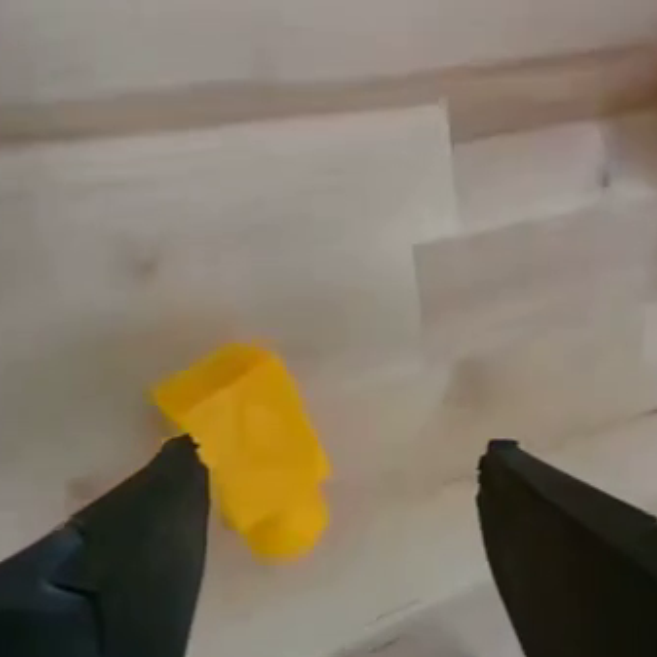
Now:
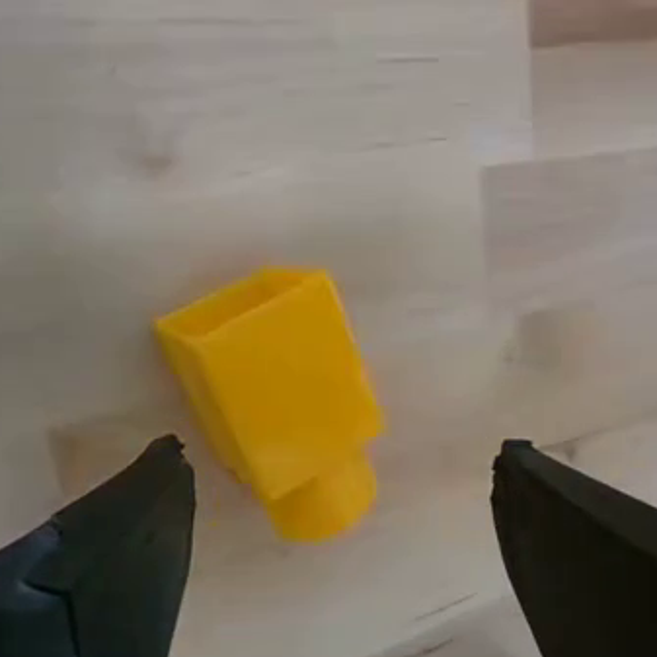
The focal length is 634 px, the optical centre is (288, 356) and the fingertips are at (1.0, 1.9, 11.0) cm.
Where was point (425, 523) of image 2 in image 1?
[379, 540]
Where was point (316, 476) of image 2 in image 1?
[279, 510]
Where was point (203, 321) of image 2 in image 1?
[184, 393]
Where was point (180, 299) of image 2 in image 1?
[167, 371]
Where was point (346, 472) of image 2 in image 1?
[302, 507]
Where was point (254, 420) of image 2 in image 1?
[225, 471]
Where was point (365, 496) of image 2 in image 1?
[320, 523]
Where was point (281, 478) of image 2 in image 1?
[249, 512]
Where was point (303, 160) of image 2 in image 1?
[261, 254]
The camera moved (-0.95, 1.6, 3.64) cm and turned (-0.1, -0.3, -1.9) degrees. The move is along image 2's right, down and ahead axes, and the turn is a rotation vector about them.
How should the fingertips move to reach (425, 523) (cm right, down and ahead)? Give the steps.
In image 1: (379, 540)
Lens distortion: small
With the camera's turn undone = (379, 540) rotated by (0.1, 0.3, 1.9) degrees = (376, 542)
Parallax in x = 376 − 425 = -49 px
Pixels from centre = 376 − 288 = 88 px
Depth = (focal length × move right − pixels from centre × move ahead) / parallax = (634 × (-0.95) − 88 × 3.64) / (-49) = (-602.3 − 320.32) / (-49) = -922.62 / (-49) = 18.8 cm
Right of the camera = (x − centre x) × depth / focal length = (425 − 288) × 18.8 / 634 = 4.1 cm
Down from the camera = (y − centre y) × depth / focal length = (523 − 356) × 18.8 / 634 = 5.0 cm
From the fingertips = (right, down, depth) − fingertips = (4.1, 5.0, 18.8) − (1.0, 1.9, 11.0) = (3.1, 3.1, 7.8) cm
Would the fingertips close on that exact spot? no
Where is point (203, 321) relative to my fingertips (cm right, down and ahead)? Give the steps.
In image 1: (184, 393)
Lens distortion: small
With the camera's turn undone = (184, 393) rotated by (0.1, 0.3, 1.9) degrees = (186, 388)
Parallax in y = 388 − 321 = 67 px
Pixels from centre = 388 − 356 = 32 px
Depth = (focal length × move down − pixels from centre × move ahead) / parallax = (634 × 1.6 − 32 × 3.64) / 67 = (1014.4 − 116.48) / 67 = 897.92 / 67 = 13.4 cm
Right of the camera = (x − centre x) × depth / focal length = (203 − 288) × 13.4 / 634 = -1.8 cm
Down from the camera = (y − centre y) × depth / focal length = (321 − 356) × 13.4 / 634 = -0.7 cm
From the fingertips = (right, down, depth) − fingertips = (-1.8, -0.7, 13.4) − (1.0, 1.9, 11.0) = (-2.8, -2.6, 2.4) cm
Would the fingertips close on that exact spot? no
